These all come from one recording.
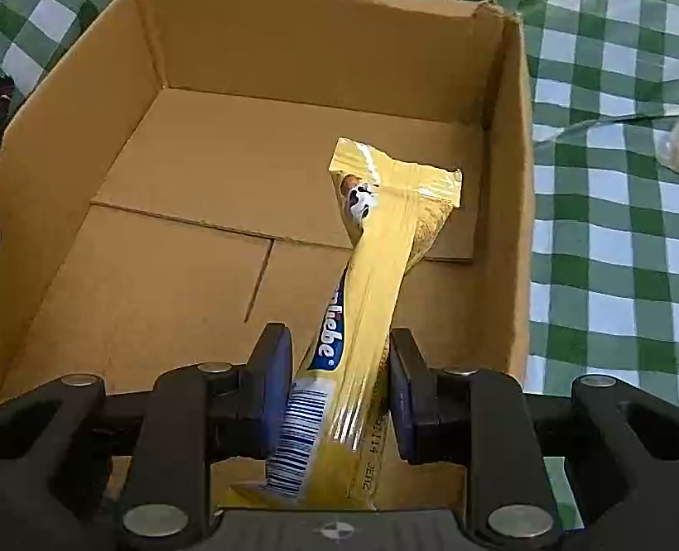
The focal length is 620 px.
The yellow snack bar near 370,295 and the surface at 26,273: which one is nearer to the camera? The yellow snack bar near 370,295.
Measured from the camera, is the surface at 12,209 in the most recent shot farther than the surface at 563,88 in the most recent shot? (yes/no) No.
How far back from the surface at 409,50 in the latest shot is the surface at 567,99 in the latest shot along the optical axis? About 90mm.
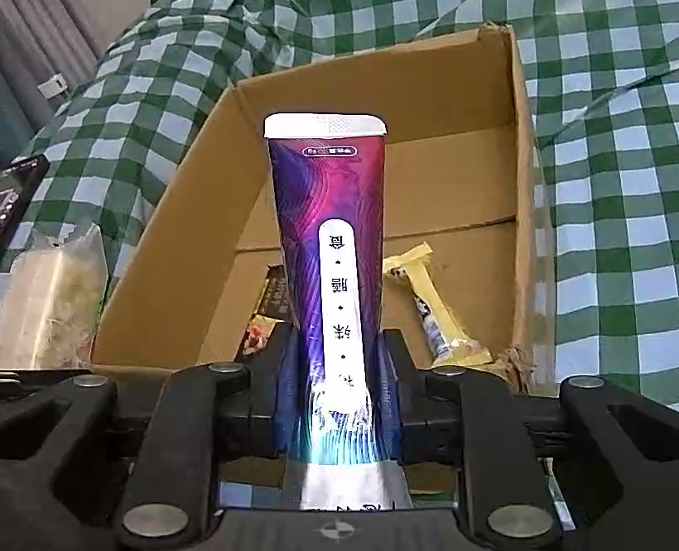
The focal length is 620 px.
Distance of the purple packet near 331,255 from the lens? About 113mm.
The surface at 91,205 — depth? About 502mm.
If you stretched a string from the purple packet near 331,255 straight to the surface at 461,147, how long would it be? About 458mm.
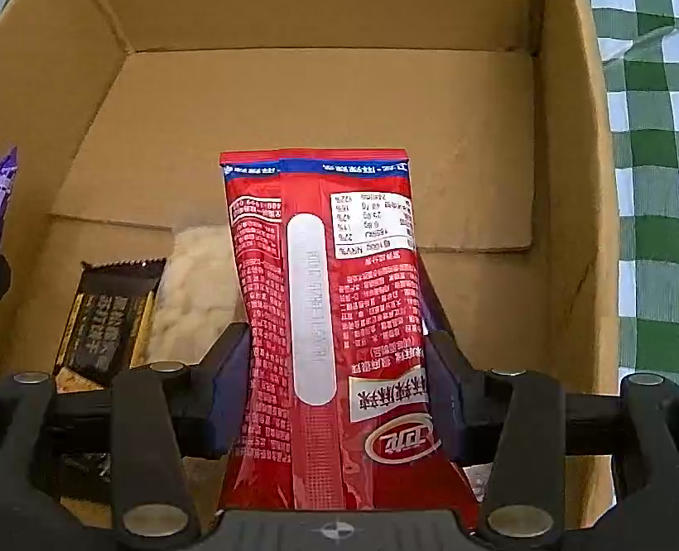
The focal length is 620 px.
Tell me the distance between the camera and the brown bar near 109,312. About 269mm.
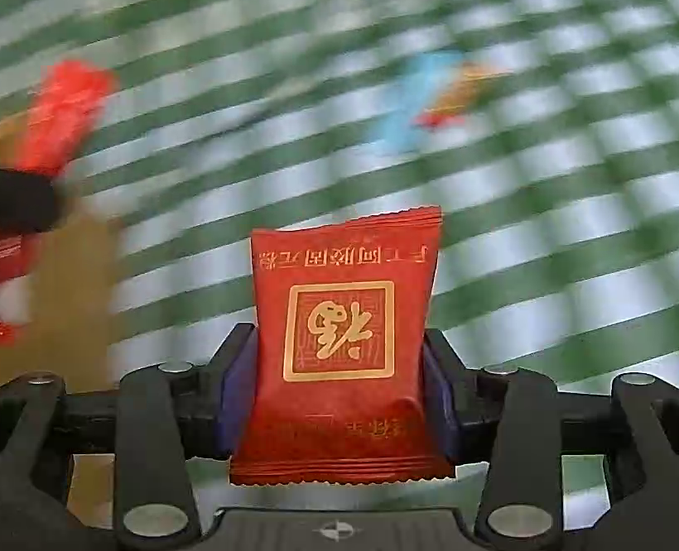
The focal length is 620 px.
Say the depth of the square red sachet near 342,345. About 139mm.
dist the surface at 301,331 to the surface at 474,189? About 256mm.
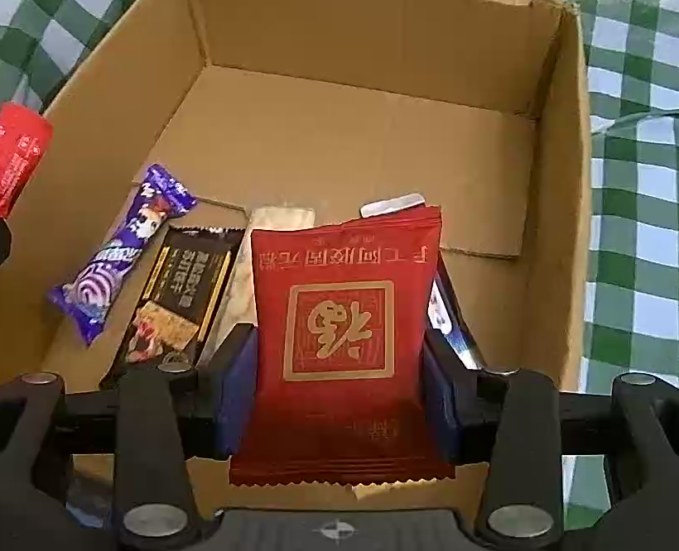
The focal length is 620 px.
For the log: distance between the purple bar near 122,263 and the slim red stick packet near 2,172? About 128mm.
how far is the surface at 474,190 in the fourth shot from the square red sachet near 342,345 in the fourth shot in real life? About 255mm.
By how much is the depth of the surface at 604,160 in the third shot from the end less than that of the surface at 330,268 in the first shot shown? 205mm.
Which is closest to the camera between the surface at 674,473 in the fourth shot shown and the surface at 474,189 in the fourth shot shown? The surface at 674,473 in the fourth shot shown.
